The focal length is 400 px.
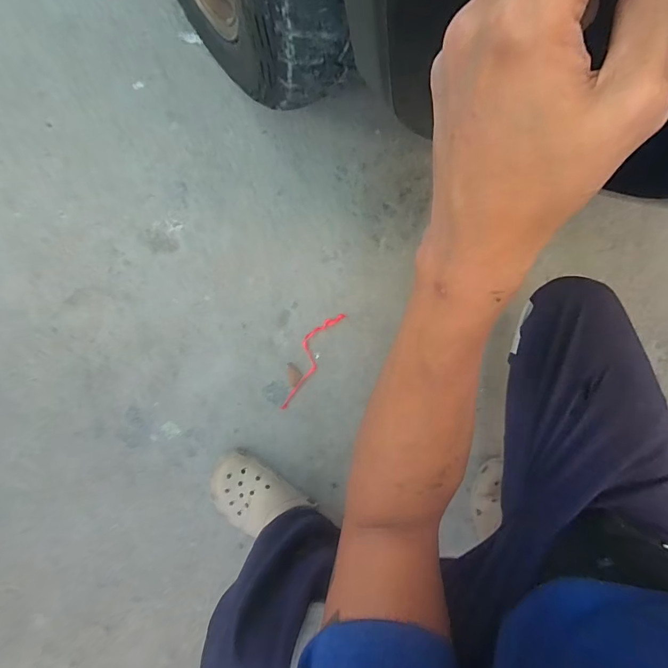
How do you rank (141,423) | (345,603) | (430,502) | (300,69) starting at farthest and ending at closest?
(141,423), (300,69), (430,502), (345,603)

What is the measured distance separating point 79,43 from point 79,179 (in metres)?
0.252

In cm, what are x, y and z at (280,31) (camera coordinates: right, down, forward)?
(-5.3, -29.8, 38.9)

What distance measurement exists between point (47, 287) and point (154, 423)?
13.11 inches

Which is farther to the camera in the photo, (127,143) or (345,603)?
(127,143)

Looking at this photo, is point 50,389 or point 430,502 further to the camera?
point 50,389

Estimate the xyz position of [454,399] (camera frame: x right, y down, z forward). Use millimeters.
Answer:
(72, 40, 238)

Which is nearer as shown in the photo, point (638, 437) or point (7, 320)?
point (638, 437)

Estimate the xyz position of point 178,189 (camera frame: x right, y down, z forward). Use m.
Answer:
(-0.291, -0.270, 0.739)

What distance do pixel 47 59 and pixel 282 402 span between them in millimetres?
771

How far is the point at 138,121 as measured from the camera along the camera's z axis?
0.739 meters

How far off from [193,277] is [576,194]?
69.2 centimetres

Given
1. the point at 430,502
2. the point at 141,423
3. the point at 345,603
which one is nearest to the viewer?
the point at 345,603

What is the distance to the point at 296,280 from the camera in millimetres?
753

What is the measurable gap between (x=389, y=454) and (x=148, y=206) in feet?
2.257

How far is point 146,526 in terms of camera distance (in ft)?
2.344

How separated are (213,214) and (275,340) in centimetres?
26.2

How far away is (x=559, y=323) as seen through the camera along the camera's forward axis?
54.7cm

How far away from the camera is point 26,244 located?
2.397 feet

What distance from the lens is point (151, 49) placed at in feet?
2.435

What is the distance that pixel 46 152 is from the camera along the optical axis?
734mm

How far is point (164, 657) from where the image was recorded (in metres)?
0.674

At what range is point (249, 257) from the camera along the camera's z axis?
2.461ft
